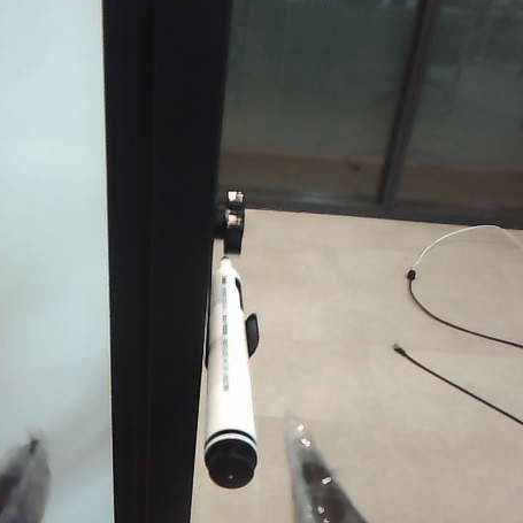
**Question:** The distance from the gripper fingertips to the pen is what?
**Answer:** 8.1 cm

